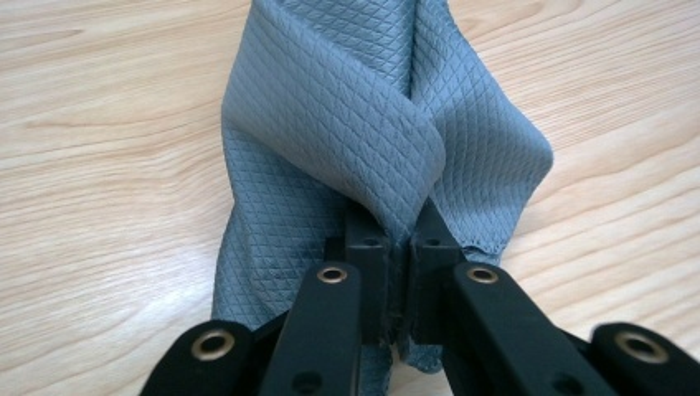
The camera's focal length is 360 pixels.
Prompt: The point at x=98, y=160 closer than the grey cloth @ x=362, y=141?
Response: no

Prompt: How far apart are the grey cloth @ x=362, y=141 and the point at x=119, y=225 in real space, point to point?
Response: 10.3 centimeters

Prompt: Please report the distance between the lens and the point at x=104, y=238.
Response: 12.8 centimeters

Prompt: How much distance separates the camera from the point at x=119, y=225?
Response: 13.1 centimeters

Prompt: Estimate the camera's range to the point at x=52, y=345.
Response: 11.0 centimeters

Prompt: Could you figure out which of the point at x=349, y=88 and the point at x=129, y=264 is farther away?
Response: the point at x=129, y=264

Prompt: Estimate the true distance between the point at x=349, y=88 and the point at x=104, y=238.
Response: 10.8 centimeters

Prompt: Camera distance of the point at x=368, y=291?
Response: 7.6 centimeters

